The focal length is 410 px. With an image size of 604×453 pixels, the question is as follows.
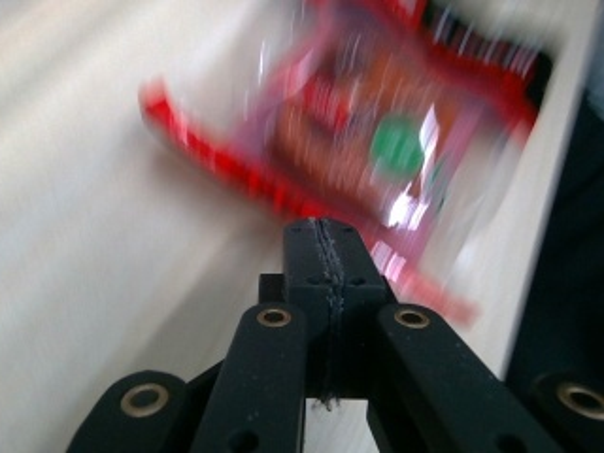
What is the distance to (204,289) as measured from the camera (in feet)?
0.41

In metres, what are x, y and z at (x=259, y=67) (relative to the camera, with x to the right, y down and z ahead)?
(-0.017, -0.063, 0.161)

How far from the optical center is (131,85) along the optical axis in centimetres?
14.3

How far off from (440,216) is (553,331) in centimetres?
10.4

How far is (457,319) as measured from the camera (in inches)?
5.62

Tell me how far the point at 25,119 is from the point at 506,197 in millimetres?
179

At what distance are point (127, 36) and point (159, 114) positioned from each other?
0.04m

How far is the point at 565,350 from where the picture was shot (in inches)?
8.01

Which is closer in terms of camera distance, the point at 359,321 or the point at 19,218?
the point at 359,321

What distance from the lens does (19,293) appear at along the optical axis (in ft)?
0.36

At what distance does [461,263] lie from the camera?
0.15 metres

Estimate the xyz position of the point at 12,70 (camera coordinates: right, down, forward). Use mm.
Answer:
(-98, -53, 133)

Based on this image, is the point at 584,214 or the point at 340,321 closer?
the point at 340,321

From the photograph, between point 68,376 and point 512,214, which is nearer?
point 68,376

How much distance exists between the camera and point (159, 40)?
153 millimetres

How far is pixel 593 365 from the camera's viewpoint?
0.656 feet

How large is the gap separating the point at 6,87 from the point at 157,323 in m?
0.09
